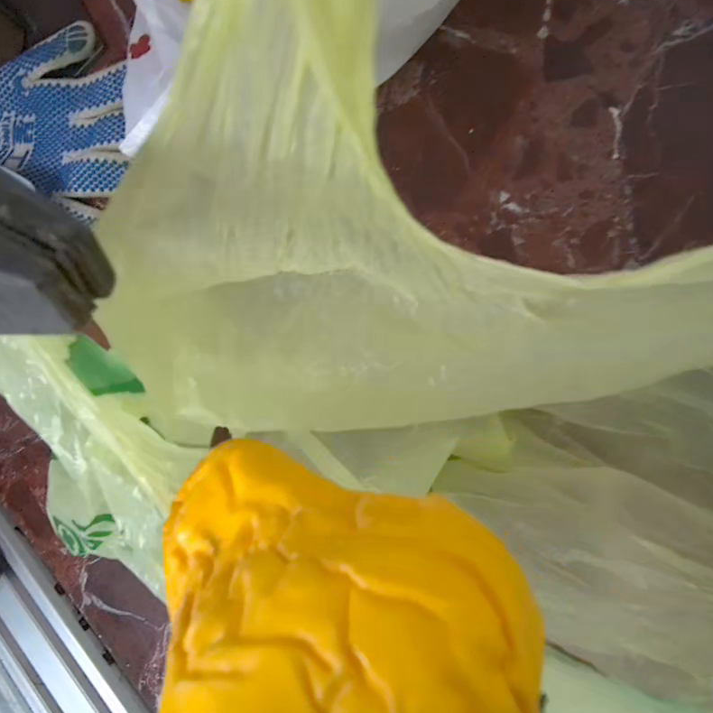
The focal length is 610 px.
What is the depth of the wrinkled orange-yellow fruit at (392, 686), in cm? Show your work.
Real size ≈ 4.6 cm
Edges: (165, 682), (539, 689)
Size in pixels = √((539 - 165)² + (689 - 682)²) = 374 px
Depth = focal length × real size / size in pixels = 610 × 4.6 / 374 = 7.5 cm
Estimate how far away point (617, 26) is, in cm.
32.9
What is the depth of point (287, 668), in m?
0.070
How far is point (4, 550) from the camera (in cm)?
44.1
